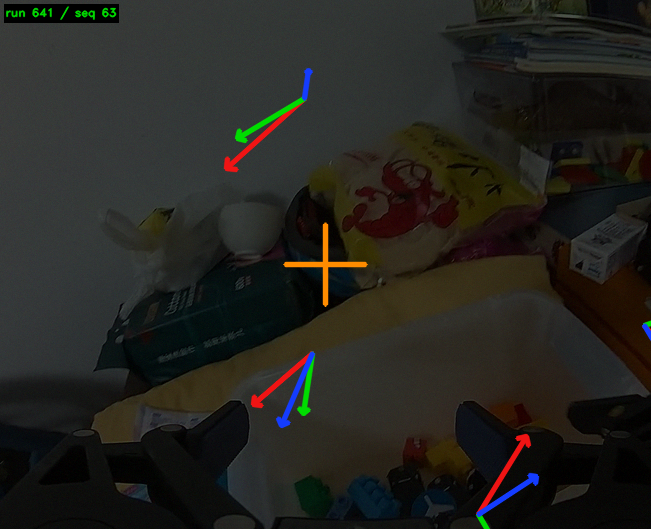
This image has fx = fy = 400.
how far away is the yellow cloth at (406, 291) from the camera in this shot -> About 17.8 inches
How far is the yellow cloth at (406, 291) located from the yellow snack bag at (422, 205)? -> About 3.9 inches
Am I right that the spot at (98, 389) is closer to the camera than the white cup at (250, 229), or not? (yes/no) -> No
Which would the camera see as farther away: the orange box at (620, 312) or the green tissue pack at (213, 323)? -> The green tissue pack
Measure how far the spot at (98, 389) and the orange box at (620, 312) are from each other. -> About 36.2 inches
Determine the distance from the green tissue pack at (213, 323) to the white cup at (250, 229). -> About 5.3 inches
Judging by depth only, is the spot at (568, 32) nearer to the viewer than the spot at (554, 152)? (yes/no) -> Yes
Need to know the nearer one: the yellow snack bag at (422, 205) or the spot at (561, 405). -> The spot at (561, 405)
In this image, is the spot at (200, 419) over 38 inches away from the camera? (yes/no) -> No
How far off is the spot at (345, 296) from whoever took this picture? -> About 20.7 inches
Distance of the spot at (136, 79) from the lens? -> About 20.0 inches
